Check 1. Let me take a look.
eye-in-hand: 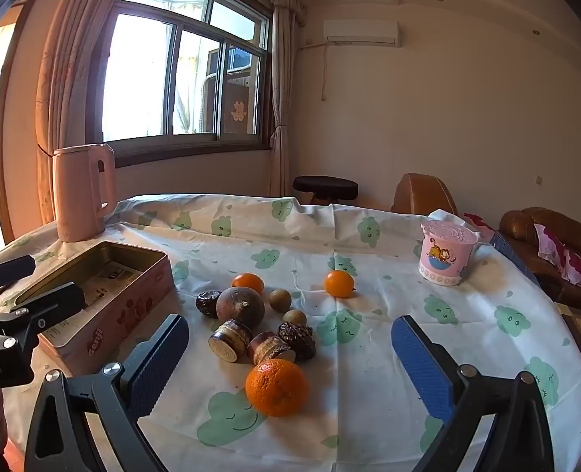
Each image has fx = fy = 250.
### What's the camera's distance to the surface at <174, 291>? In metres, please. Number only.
0.29

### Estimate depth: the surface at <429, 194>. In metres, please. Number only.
1.21

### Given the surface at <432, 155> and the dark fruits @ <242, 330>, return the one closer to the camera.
dark fruits @ <242, 330>

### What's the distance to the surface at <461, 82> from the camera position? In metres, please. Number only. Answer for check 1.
1.62

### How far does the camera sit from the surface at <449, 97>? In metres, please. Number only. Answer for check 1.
1.75

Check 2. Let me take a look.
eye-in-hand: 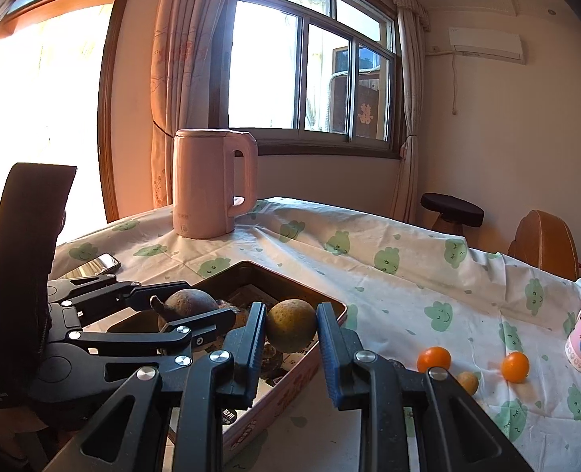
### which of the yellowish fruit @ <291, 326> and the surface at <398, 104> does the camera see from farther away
surface at <398, 104>

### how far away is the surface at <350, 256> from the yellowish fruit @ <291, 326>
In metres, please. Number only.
0.31

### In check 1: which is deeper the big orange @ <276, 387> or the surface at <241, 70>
surface at <241, 70>

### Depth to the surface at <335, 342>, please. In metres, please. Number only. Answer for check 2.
0.09

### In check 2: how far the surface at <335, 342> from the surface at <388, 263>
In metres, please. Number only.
0.33

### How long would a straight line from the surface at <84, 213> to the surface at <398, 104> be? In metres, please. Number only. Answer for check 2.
2.54

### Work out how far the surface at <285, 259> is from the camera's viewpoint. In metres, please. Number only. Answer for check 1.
0.40

